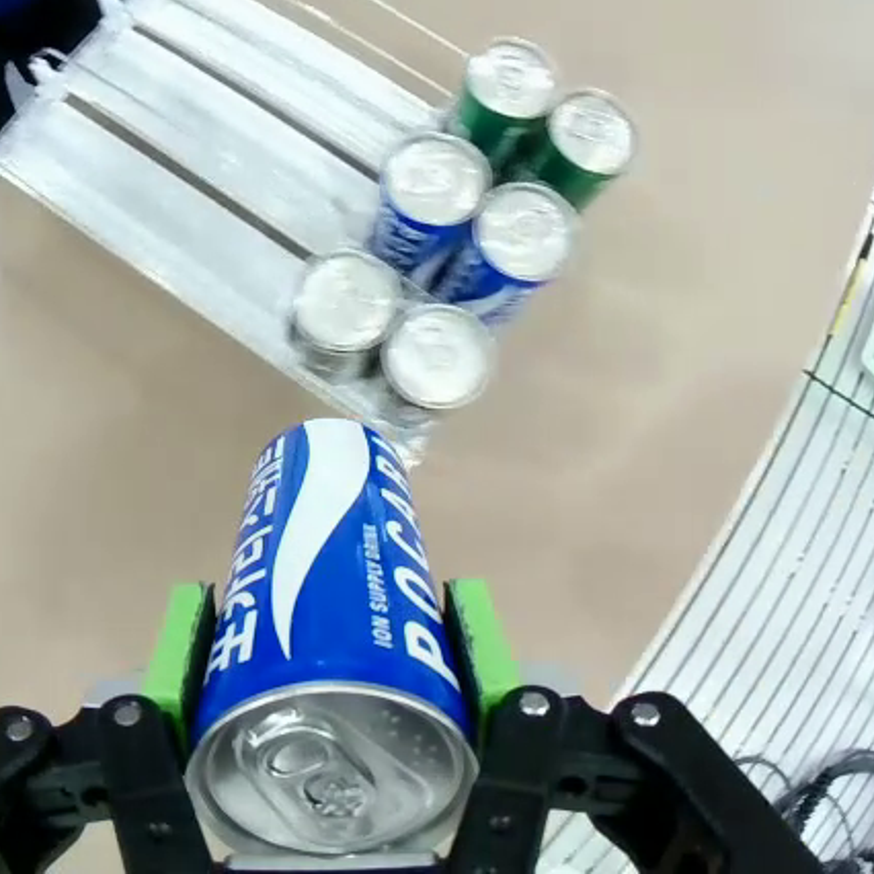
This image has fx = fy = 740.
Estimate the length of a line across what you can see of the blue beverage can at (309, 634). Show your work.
Real size ≈ 4.1 cm
Endpoints: (219, 626), (447, 647)
Size in the image = √((447 − 219)² + (647 − 626)²) = 229 px
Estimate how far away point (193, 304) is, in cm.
47.8
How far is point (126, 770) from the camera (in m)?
0.090
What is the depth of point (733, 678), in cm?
58.9
